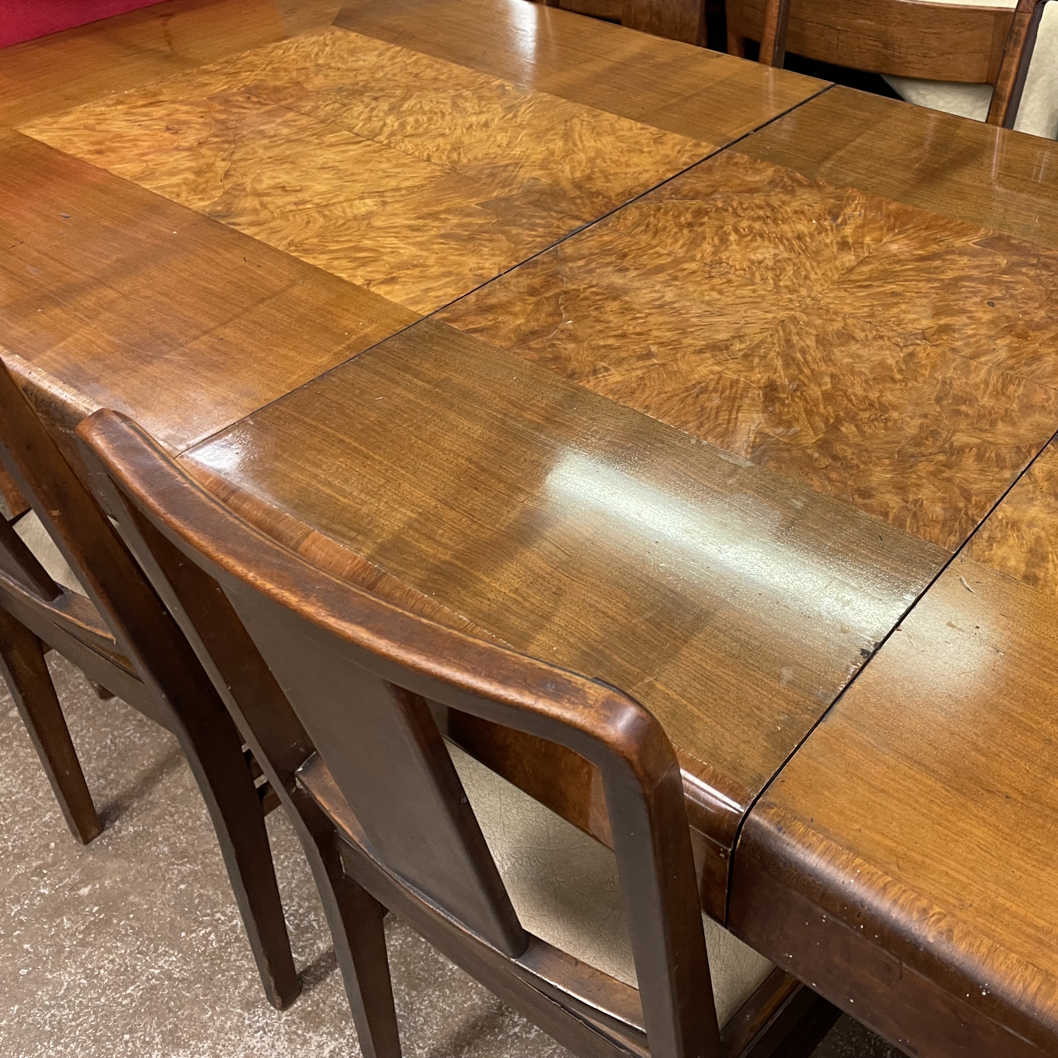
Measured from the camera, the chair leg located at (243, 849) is 1.65 m away.
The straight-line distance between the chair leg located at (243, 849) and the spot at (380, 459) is 0.54 m.
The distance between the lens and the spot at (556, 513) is 1.32 m.
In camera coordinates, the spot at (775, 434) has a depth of 1.41 m.
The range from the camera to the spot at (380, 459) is 1.37 m.
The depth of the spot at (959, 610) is 1.24 m.
